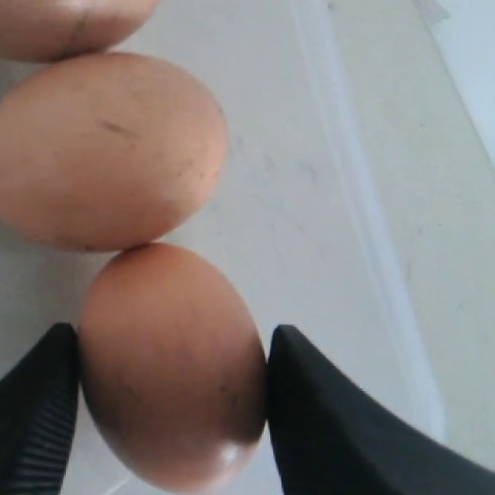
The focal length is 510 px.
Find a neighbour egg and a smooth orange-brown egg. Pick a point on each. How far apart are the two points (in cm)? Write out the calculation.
Neighbour egg: pixel (101, 151), depth ≈ 9.1 cm
Smooth orange-brown egg: pixel (170, 372), depth ≈ 9.2 cm
Offset across the image ≈ 4.2 cm
Depth offset = 9.2 − 9.1 = 0.1 cm
Distance = √(offset across the image² + depth offset²) = √(4.2² + 0.1²) = 4.2 cm
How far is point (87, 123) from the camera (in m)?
0.091
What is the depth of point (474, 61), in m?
0.251
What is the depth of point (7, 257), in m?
0.125
